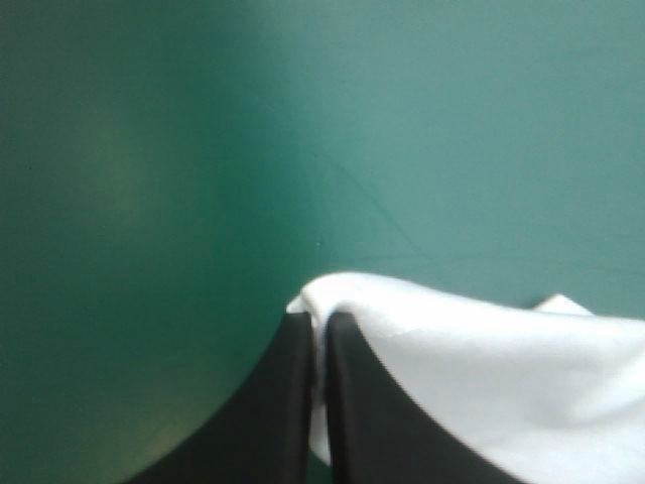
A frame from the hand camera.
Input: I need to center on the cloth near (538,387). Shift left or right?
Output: I'm going with right.
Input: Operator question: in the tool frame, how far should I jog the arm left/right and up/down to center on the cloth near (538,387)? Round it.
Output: Go 9 cm to the right and 7 cm down.
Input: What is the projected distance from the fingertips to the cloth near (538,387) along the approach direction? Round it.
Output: Still 7 cm.
